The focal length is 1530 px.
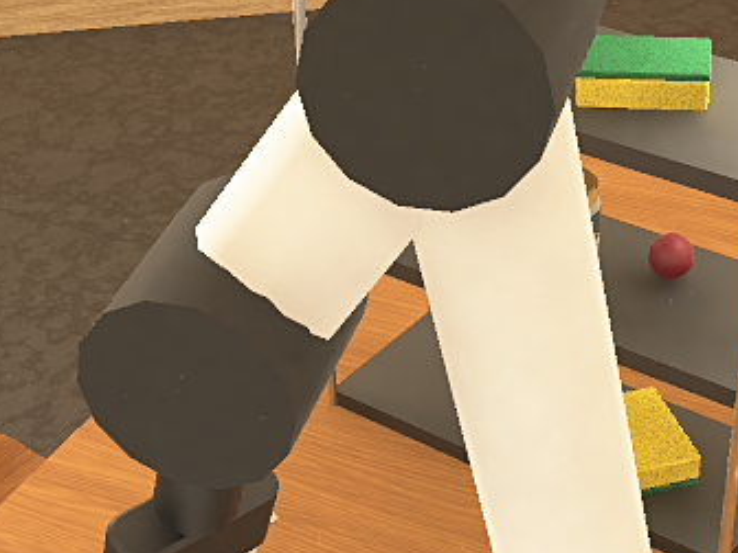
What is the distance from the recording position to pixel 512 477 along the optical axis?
2.342 feet

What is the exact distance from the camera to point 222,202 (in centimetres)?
67.6

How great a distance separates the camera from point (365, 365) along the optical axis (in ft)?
4.816

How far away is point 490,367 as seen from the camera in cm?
68.1

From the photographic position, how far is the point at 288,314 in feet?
2.182

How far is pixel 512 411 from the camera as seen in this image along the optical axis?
0.691 meters

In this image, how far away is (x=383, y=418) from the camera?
1.411 m
